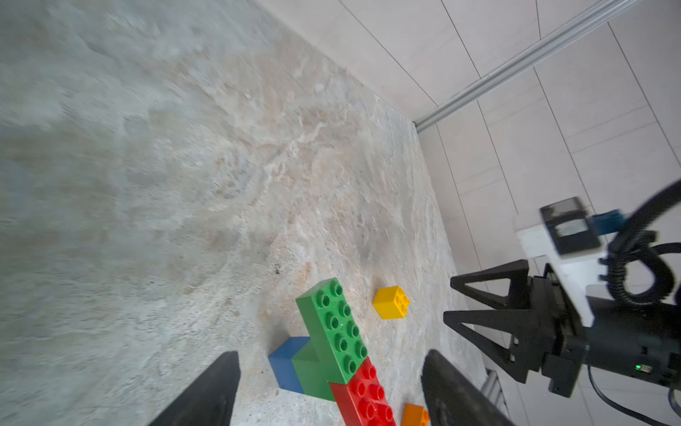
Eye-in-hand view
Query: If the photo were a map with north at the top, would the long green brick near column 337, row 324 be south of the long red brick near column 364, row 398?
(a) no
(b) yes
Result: (a)
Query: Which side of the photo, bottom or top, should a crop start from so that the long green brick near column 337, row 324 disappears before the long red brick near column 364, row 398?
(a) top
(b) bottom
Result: (a)
